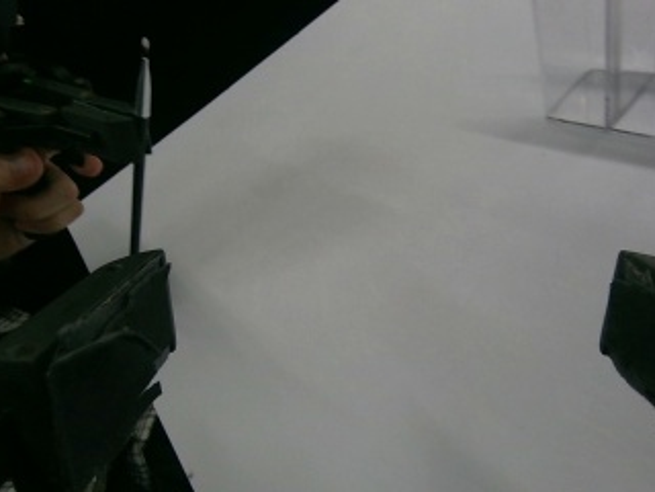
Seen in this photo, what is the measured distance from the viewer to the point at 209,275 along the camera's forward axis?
0.339 meters

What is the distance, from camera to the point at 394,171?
0.326 meters

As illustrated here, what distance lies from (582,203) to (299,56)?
1.317 ft

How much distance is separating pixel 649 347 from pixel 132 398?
0.290 ft

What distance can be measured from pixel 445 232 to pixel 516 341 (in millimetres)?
83

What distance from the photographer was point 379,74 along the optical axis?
0.428m

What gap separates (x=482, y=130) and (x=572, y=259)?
130 millimetres

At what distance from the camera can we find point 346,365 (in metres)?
0.239

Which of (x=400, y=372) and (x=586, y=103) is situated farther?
(x=586, y=103)

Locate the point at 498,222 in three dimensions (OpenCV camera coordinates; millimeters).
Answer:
(100, -14, 255)

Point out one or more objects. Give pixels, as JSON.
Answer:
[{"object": "pen", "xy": [138, 191]}]

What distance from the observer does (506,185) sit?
27.0cm

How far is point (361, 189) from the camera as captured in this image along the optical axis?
0.328 m

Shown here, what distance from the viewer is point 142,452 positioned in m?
0.256

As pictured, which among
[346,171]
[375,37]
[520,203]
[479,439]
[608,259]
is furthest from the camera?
[375,37]

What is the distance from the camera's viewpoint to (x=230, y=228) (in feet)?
1.204

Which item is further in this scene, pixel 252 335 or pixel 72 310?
pixel 252 335

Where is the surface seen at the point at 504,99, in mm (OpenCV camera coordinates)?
(131, -108, 324)
